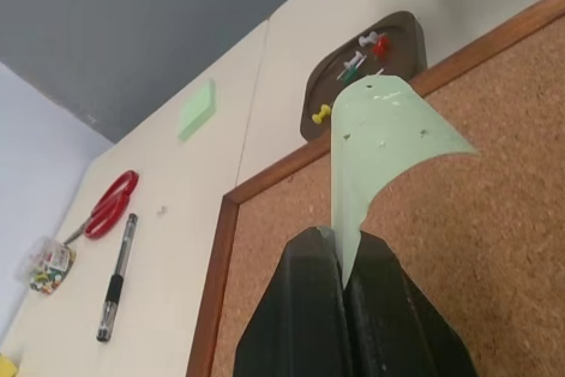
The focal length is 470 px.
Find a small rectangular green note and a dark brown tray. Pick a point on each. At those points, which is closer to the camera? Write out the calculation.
Small rectangular green note: at (198, 108), depth ≈ 51.2 cm
Dark brown tray: at (406, 60), depth ≈ 27.1 cm
Compare the depths: 27.1 < 51.2
Closer to the camera: dark brown tray
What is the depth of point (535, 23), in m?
0.209
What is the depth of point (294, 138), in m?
0.336
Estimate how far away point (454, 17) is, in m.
0.280
